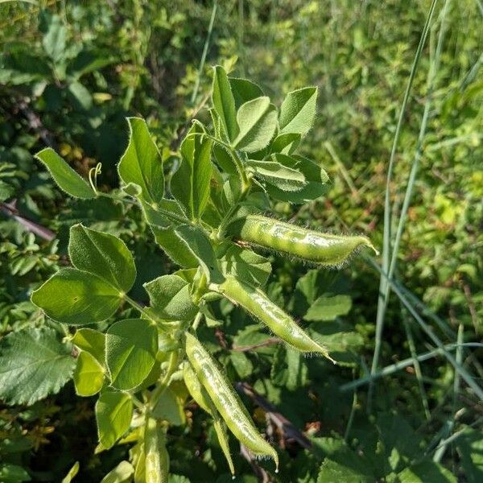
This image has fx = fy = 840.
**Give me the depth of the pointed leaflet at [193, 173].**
11.8 in from the camera.

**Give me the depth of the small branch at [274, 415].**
17.2 in from the camera.

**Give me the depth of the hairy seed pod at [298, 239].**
11.6 in from the camera.

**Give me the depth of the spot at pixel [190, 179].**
11.8 in from the camera.

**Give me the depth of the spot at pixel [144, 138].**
11.7 in from the camera.

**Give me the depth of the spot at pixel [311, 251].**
11.5 in from the camera.

